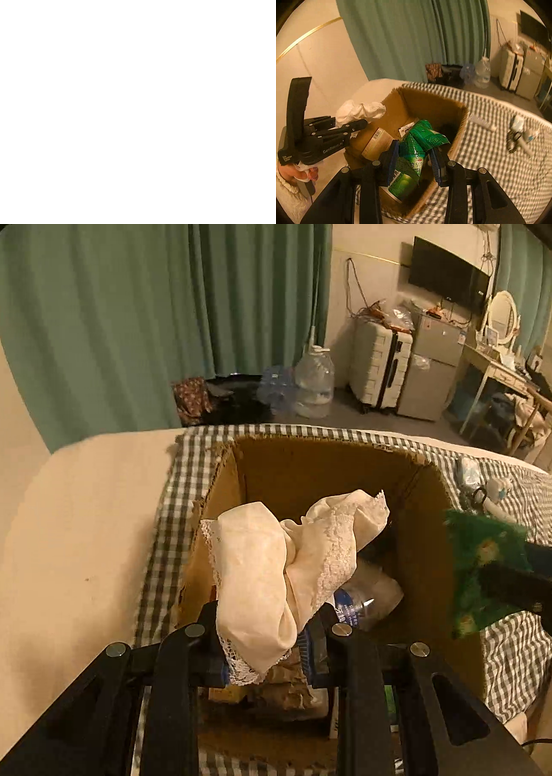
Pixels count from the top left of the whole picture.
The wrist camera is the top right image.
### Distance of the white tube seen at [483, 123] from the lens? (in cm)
approx. 32.0 centimetres

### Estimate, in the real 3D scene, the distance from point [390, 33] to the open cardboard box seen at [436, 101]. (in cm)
approx. 83.4 centimetres

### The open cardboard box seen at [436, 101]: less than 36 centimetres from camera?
yes

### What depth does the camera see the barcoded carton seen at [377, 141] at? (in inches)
approx. 11.1 inches

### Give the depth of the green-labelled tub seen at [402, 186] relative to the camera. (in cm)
approx. 19.8 centimetres

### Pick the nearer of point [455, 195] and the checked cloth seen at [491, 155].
point [455, 195]

